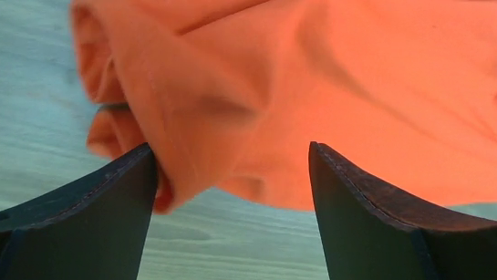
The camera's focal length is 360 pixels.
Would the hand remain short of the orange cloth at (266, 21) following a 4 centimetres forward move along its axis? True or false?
True

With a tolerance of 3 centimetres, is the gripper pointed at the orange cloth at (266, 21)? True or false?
True

